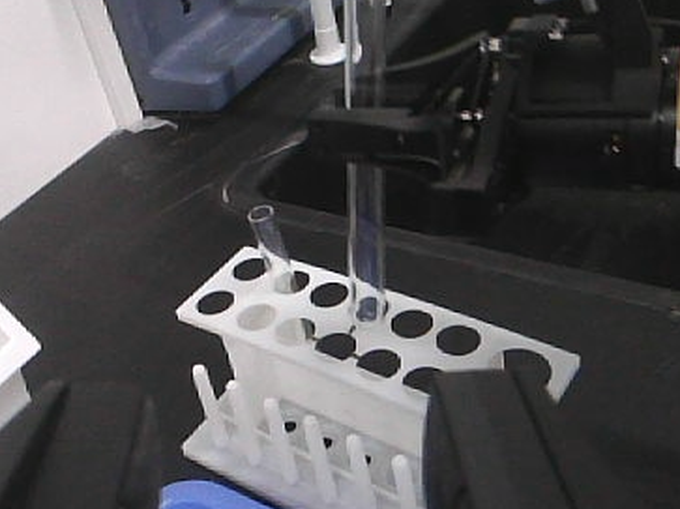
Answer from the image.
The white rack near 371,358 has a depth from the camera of 49.9 centimetres.
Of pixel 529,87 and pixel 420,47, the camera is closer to pixel 529,87.
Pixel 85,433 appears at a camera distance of 11.0 centimetres.
